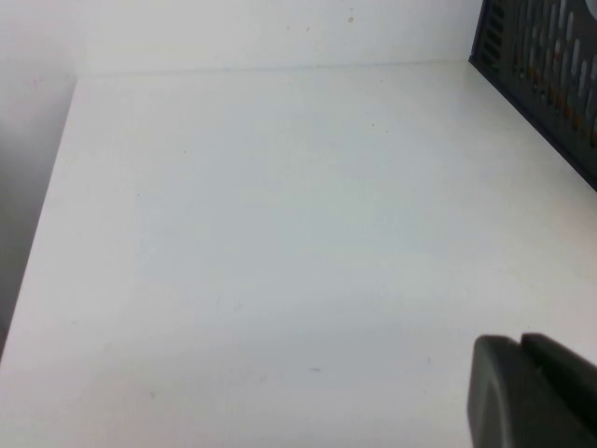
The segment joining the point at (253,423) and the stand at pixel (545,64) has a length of 39.2 centimeters.
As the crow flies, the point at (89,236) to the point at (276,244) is 12.8 centimeters.
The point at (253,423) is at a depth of 28.1 centimeters.
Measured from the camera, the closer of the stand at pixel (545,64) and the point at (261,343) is the point at (261,343).
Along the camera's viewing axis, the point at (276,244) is 38.4 centimeters out.
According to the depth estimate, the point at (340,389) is 29.7 centimeters from the camera.
